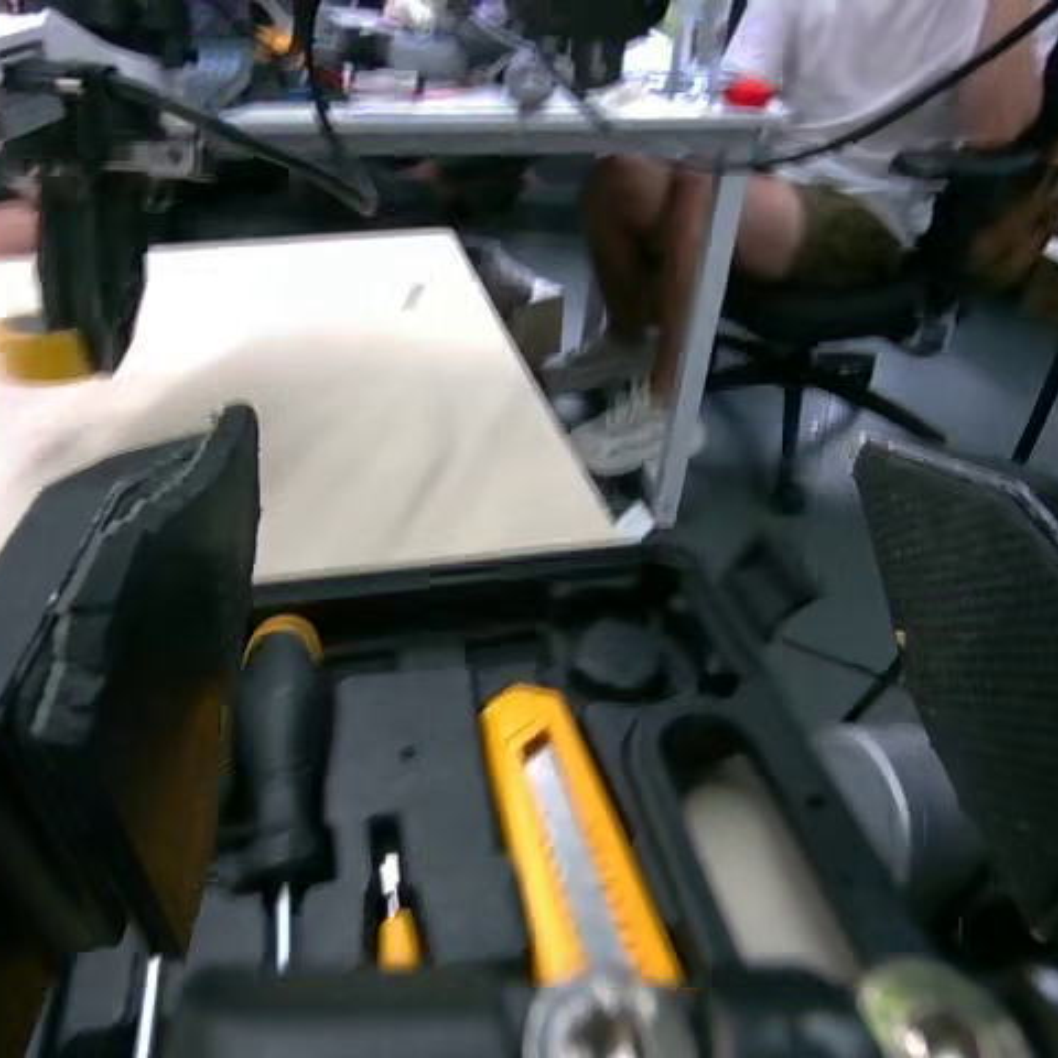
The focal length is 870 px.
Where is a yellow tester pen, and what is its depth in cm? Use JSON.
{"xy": [591, 913], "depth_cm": 19.2}
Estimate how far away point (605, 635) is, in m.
0.266
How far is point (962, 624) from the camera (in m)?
0.079
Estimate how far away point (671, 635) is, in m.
0.270
